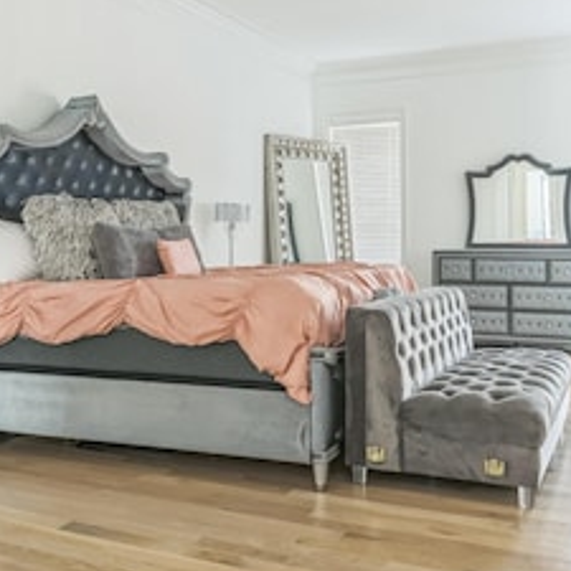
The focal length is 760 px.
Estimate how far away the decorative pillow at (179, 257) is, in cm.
464.1
